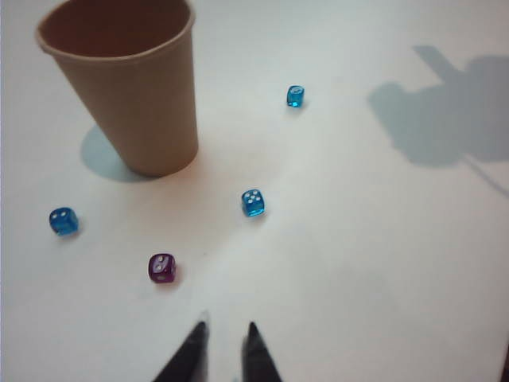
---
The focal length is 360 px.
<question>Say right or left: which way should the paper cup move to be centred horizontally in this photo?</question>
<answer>right</answer>
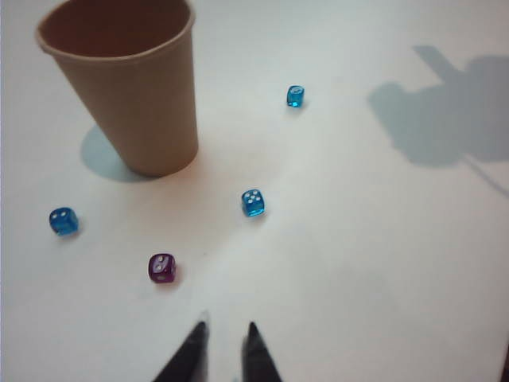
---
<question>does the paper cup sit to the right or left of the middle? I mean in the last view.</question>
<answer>left</answer>
